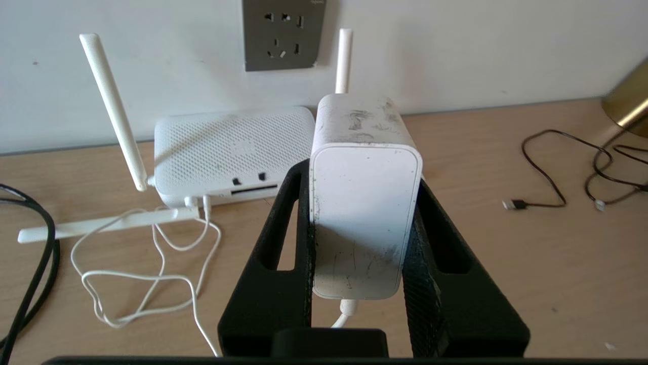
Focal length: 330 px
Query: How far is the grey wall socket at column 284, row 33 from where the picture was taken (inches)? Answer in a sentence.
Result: From where the picture was taken, the grey wall socket at column 284, row 33 is about 14.4 inches away.
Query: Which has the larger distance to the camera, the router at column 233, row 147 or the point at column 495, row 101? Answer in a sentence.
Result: Of the router at column 233, row 147 and the point at column 495, row 101, the one with the larger depth is the point at column 495, row 101.
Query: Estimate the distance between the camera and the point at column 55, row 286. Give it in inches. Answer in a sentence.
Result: By my estimate, the point at column 55, row 286 is 12.9 inches from the camera.
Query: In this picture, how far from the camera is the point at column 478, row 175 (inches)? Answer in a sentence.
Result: The picture puts the point at column 478, row 175 at a depth of 19.5 inches.
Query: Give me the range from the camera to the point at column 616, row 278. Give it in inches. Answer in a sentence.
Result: From where the picture was taken, the point at column 616, row 278 is about 16.7 inches away.
